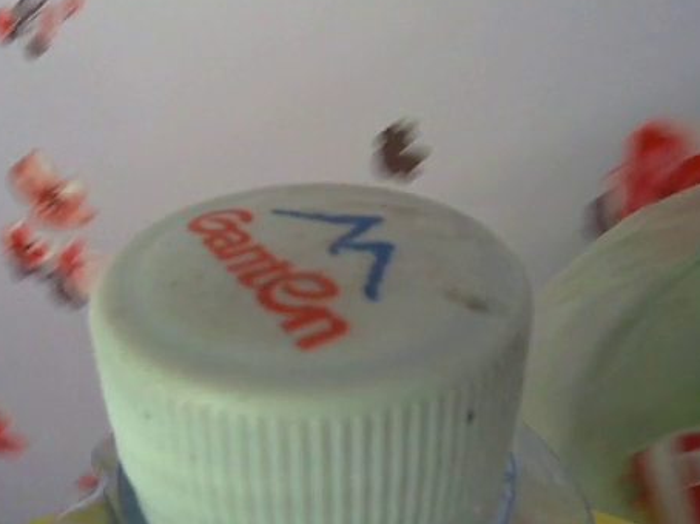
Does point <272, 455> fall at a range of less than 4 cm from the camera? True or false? False.
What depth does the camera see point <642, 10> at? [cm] 34.3 cm.
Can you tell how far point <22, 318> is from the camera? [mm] 552 mm.
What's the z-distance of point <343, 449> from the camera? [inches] 2.6 in.
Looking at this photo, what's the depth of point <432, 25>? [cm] 36.1 cm.
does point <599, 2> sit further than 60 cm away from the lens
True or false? False.
